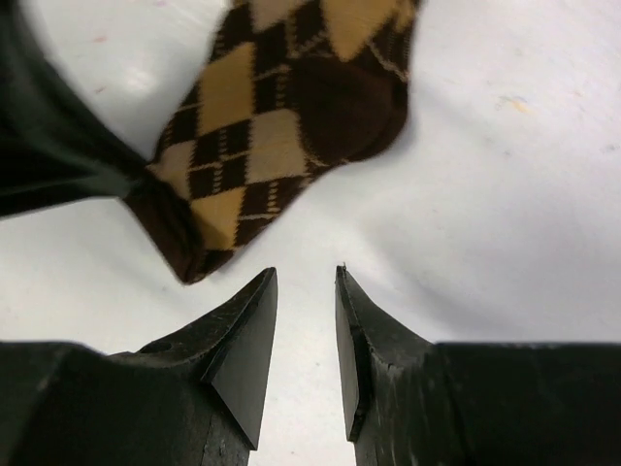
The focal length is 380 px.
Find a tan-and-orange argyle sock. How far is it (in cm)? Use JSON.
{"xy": [298, 96], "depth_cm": 18.2}
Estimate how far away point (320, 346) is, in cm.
22.9
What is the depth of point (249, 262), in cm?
22.5
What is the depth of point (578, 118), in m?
0.168
